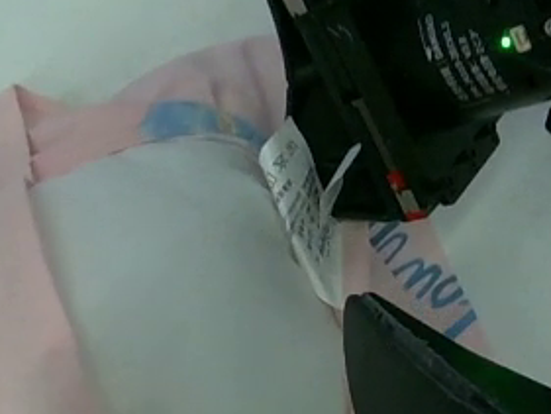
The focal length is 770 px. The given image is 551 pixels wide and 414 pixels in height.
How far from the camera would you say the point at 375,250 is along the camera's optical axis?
37.2 centimetres

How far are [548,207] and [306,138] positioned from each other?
154 mm

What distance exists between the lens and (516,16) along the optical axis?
22.3 cm

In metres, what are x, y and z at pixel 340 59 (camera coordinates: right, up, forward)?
(0.019, 0.047, 0.253)

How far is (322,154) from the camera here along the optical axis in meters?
0.295

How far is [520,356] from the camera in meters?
0.374

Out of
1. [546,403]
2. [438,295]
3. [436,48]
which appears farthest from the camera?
[438,295]

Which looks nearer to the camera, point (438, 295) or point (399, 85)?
point (399, 85)

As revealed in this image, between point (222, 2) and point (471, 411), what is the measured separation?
1.161 feet

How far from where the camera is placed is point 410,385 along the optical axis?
113 mm

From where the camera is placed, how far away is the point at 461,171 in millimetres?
276

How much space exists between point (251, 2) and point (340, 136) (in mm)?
158

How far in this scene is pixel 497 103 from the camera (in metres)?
0.245

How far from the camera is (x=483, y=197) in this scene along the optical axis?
1.292ft

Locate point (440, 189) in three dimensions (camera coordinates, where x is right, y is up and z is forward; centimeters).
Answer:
(5.3, 0.6, 26.6)

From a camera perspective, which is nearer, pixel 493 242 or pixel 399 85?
pixel 399 85
